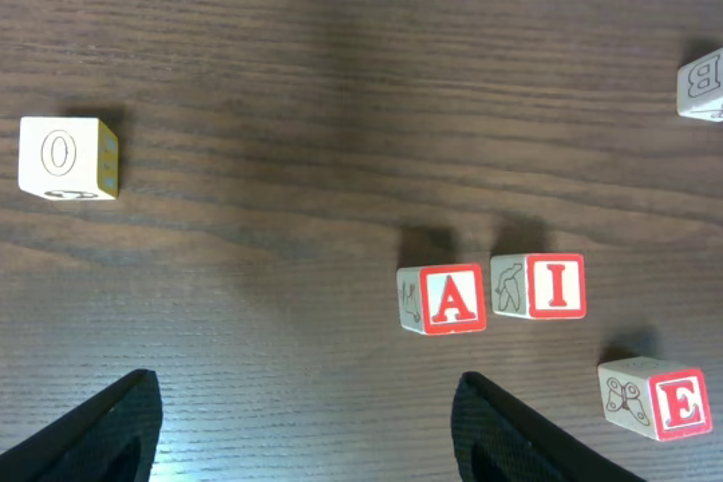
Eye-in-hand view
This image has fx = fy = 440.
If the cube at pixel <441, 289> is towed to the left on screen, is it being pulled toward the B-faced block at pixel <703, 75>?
no
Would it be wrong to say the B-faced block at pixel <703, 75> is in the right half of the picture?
no
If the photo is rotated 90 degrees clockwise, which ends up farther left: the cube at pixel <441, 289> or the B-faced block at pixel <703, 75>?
the cube
